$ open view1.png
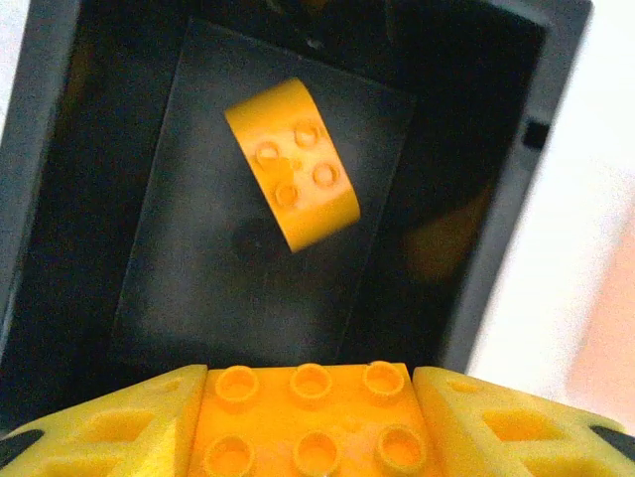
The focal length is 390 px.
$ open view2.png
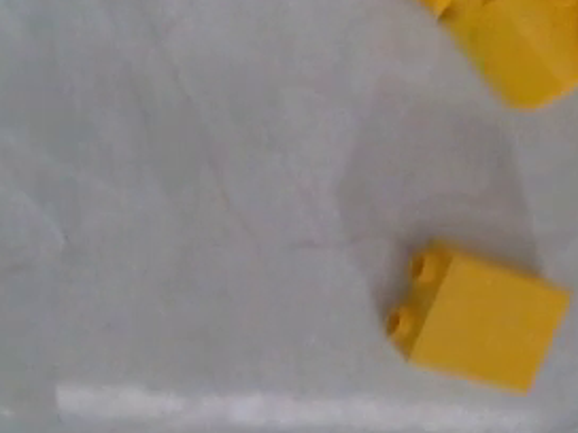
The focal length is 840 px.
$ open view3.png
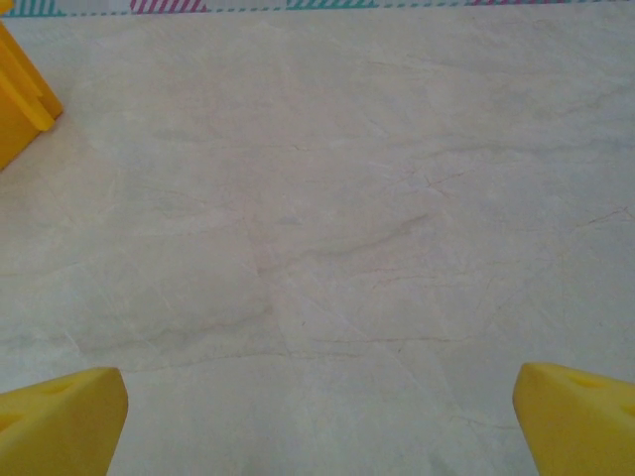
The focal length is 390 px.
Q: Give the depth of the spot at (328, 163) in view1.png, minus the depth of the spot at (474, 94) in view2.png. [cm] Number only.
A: -7.8
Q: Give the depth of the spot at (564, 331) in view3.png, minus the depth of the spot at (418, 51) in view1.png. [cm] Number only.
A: 3.8
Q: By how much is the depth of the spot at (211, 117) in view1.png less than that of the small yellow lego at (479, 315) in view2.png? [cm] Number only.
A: 6.0
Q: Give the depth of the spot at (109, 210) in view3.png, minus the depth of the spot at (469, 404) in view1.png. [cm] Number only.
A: 16.4
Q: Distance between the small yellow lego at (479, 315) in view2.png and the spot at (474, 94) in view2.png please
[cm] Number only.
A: 5.8
